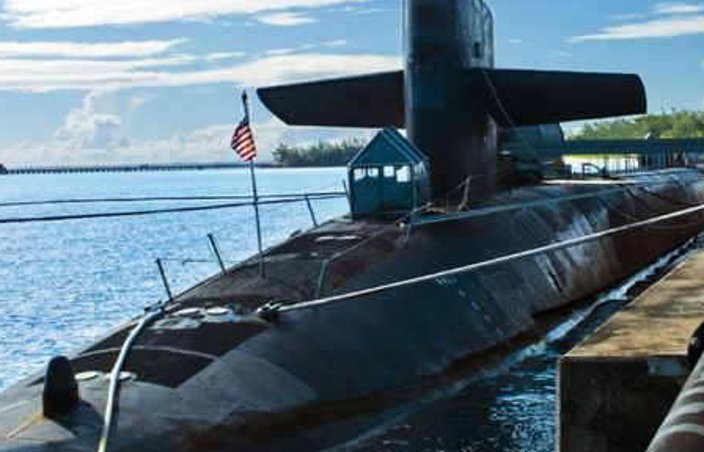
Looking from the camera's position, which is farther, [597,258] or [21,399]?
[597,258]

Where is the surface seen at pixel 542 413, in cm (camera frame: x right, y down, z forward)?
(230, 227, 1279)

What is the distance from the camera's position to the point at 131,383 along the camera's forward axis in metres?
9.81

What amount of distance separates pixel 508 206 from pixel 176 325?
7745 millimetres

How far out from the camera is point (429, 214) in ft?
54.4

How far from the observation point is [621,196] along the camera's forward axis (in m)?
24.8

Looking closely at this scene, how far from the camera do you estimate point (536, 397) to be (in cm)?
1324

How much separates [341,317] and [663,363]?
24.1 ft

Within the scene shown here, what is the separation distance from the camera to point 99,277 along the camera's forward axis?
42248mm

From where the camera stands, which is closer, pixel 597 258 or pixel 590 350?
pixel 590 350

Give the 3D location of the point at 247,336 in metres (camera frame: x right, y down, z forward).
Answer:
(-1.06, 1.13, 11.05)

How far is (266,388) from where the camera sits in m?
10.3

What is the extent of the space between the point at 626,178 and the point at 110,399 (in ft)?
76.2

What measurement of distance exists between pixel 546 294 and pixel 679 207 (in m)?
14.8

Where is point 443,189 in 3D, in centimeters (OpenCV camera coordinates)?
(158, -63, 1820)

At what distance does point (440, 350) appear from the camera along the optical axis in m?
13.0

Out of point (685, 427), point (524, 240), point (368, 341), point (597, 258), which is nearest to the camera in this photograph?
point (685, 427)

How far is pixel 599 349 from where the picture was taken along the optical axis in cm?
538

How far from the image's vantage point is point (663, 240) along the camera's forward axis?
28148 mm

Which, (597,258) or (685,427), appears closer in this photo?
(685,427)

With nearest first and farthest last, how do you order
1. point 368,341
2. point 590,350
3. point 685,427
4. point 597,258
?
point 685,427
point 590,350
point 368,341
point 597,258

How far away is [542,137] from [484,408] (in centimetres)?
4441

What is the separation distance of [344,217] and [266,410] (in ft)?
24.5
